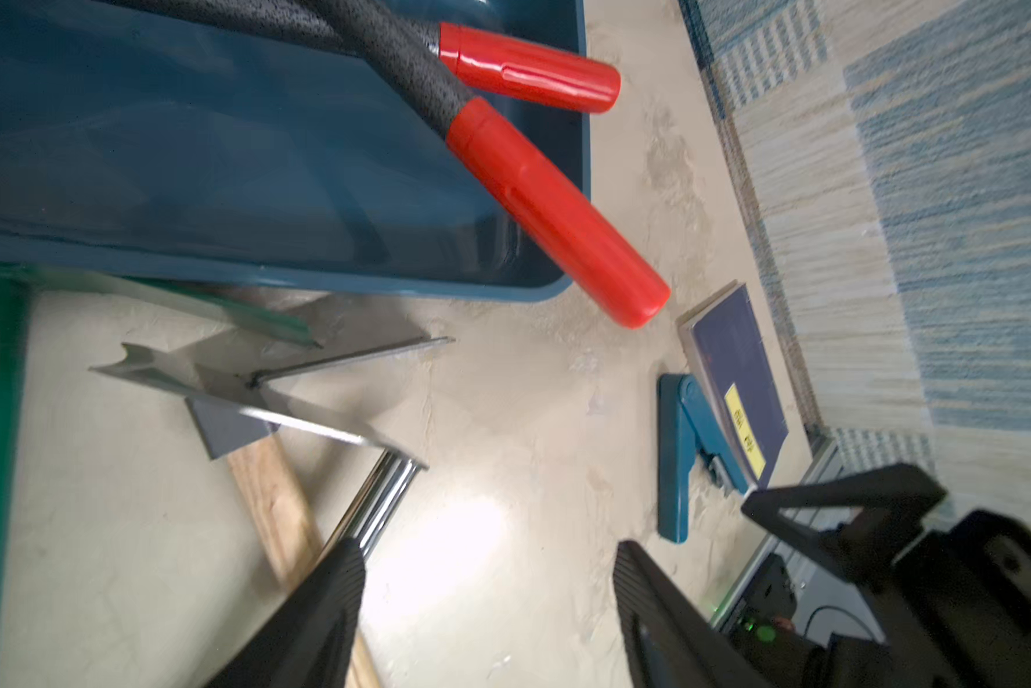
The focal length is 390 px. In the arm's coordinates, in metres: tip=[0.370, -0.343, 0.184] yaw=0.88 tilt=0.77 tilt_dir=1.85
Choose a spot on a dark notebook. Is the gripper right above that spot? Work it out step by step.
Dark notebook: pixel (722, 340)
Where the gripper would land: (382, 475)
Error right in the image: about 0.368 m
Error up in the image: about 0.094 m
Image right, in the arm's axes = (cos(yaw), sin(yaw)) = (cos(0.88), sin(0.88)) = (0.637, 0.771)
Image up, in the arm's axes = (-sin(yaw), cos(yaw)) = (-0.771, 0.637)
Move = error right * image right + error up * image up = 0.368 * (0.637, 0.771) + 0.094 * (-0.771, 0.637) = (0.162, 0.344) m
Goal = tip + move = (0.370, -0.343) + (0.162, 0.344) = (0.532, 0.001) m
Distance to move = sqrt(0.162^2 + 0.344^2) = 0.380 m
Lined up (within 0.02 m)? 0.380 >= 0.02, so no
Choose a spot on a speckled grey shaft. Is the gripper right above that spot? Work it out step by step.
Speckled grey shaft: pixel (408, 68)
Where the gripper would land: (382, 475)
Error right in the image: about -0.008 m (as if seen from straight overhead; perspective puts the point's pixel right of the landing spot)
Error up in the image: about 0.167 m
Image right, in the arm's axes = (cos(yaw), sin(yaw)) = (cos(0.88), sin(0.88)) = (0.637, 0.771)
Image up, in the arm's axes = (-sin(yaw), cos(yaw)) = (-0.771, 0.637)
Move = error right * image right + error up * image up = -0.008 * (0.637, 0.771) + 0.167 * (-0.771, 0.637) = (-0.134, 0.100) m
Goal = tip + move = (0.370, -0.343) + (-0.134, 0.100) = (0.236, -0.243) m
Distance to move = sqrt((-0.134)^2 + 0.100^2) = 0.167 m
Lined up (within 0.02 m)? 0.167 >= 0.02, so no
